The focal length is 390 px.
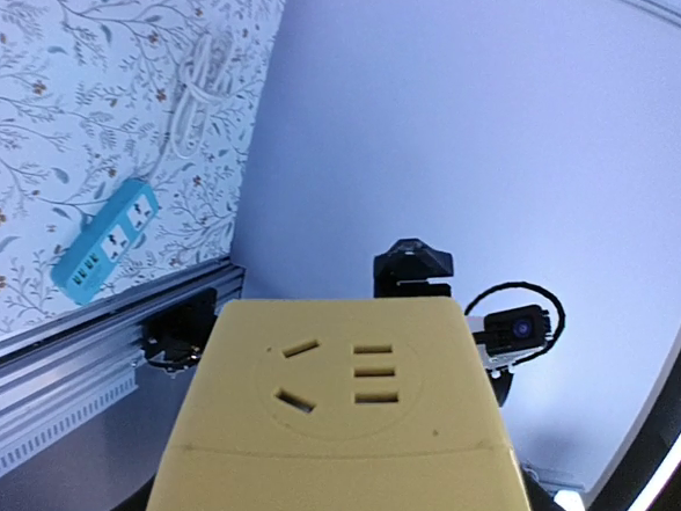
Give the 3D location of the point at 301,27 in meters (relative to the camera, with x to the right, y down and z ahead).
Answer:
(-0.077, -0.452, 0.692)

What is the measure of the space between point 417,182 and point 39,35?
61.2 centimetres

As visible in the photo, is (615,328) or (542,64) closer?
(542,64)

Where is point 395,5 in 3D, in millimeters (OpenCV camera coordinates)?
(105, -472, 638)

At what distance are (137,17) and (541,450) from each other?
1032 mm

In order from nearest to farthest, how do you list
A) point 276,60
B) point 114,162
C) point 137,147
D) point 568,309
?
point 114,162 → point 137,147 → point 568,309 → point 276,60

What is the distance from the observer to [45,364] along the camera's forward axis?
35.2 cm

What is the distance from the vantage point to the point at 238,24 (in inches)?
20.51

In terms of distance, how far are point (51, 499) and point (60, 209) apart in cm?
39.9

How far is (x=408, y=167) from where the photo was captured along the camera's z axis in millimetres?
693

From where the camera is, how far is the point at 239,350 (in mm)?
73

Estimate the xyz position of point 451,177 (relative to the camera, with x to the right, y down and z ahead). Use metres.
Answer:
(0.197, -0.137, 0.676)

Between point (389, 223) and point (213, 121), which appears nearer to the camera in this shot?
point (213, 121)

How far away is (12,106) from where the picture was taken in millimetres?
242

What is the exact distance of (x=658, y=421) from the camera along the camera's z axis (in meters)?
1.929

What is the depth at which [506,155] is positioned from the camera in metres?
0.642

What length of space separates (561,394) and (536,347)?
1.846ft

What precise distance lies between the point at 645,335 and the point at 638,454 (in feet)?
7.806

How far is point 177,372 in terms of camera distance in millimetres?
652

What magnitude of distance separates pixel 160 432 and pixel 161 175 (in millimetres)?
471

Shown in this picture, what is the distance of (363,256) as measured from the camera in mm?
748

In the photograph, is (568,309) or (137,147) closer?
(137,147)

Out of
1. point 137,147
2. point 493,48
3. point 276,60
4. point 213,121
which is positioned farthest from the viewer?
point 276,60
